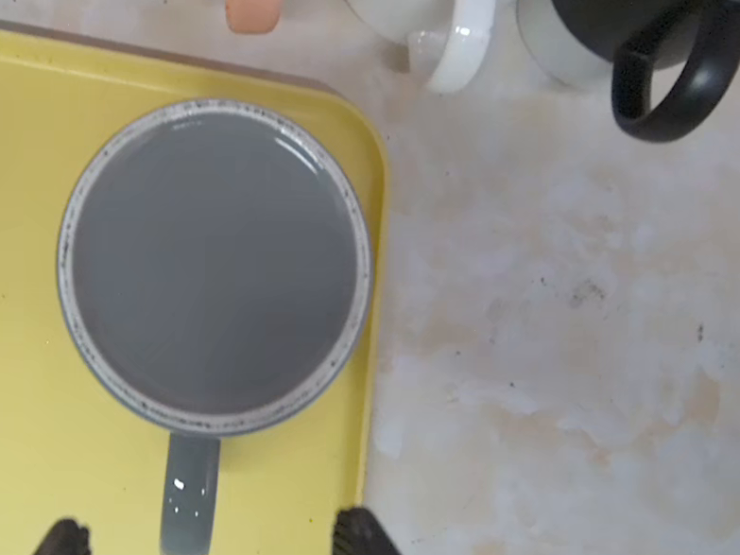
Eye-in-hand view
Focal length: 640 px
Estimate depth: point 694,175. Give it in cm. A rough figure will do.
33 centimeters

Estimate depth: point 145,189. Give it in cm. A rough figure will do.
14 centimeters

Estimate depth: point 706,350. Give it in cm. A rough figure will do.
32 centimeters

